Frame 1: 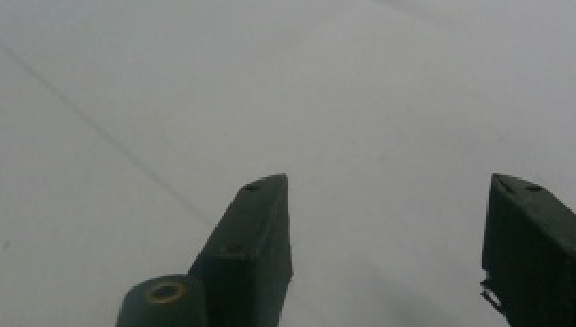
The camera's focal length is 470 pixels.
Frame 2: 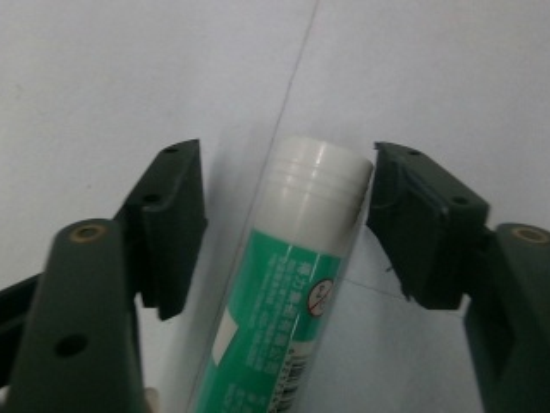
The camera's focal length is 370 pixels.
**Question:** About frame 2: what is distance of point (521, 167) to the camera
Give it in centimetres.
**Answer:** Point (521, 167) sits about 11.1 cm away.

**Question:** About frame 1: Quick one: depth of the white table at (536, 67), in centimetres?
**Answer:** Estimated at 19.1 cm.

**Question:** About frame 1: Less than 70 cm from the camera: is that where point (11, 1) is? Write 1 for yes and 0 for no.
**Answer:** 1

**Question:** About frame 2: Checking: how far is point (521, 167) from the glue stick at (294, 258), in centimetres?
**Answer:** They're about 7.6 cm apart.

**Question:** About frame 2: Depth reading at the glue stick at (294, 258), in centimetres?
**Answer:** 8.9 cm from the camera.

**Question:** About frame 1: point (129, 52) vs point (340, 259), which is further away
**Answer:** Point (129, 52) is further.

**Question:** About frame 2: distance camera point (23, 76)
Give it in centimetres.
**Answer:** It's 11.9 cm away.

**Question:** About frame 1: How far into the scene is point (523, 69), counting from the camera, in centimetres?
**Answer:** The depth is 19.1 cm.

